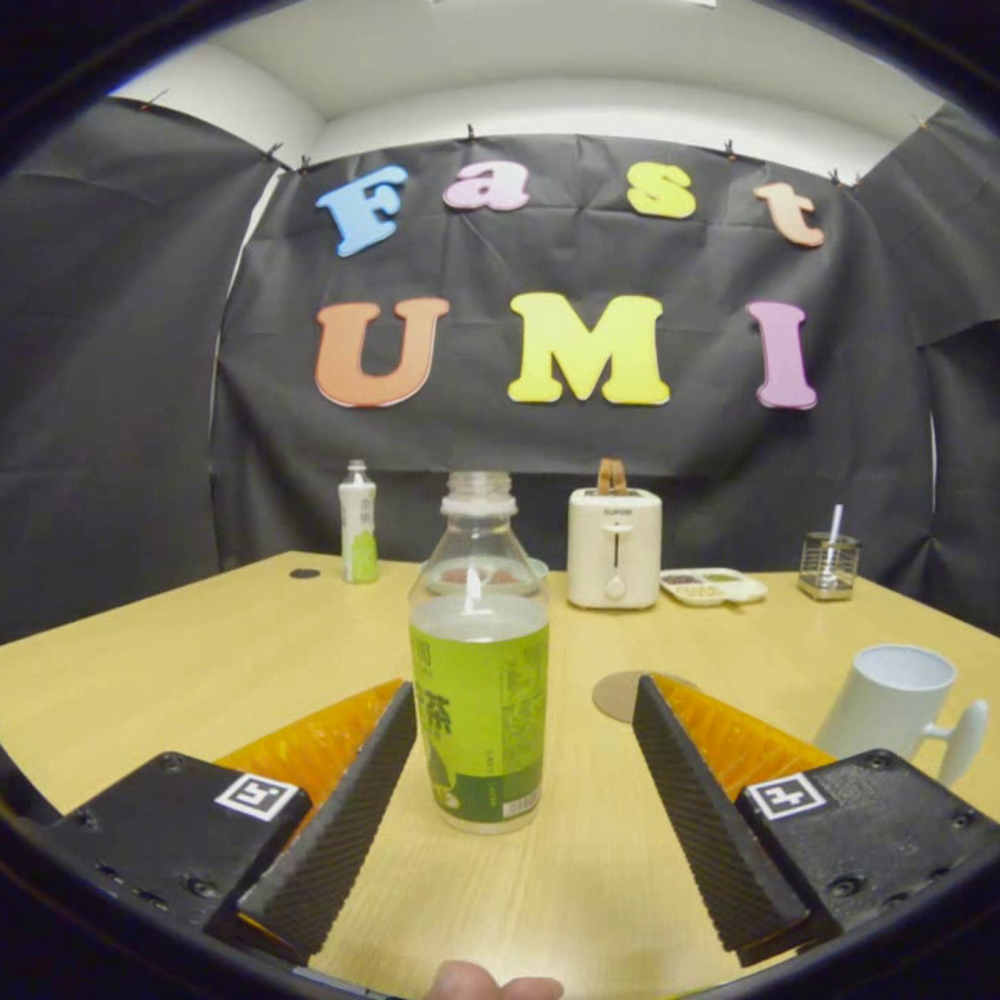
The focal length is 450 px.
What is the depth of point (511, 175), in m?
0.826
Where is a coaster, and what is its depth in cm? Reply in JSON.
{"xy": [618, 693], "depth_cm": 33.7}
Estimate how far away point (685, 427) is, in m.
0.843
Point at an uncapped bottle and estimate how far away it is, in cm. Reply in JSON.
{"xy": [481, 668], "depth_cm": 15.2}
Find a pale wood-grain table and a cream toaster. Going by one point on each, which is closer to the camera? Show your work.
Pale wood-grain table: at (186, 668), depth ≈ 28.2 cm
Cream toaster: at (614, 547), depth ≈ 55.8 cm
Compare the depths: 28.2 < 55.8
Closer to the camera: pale wood-grain table
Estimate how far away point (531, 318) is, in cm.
86.4
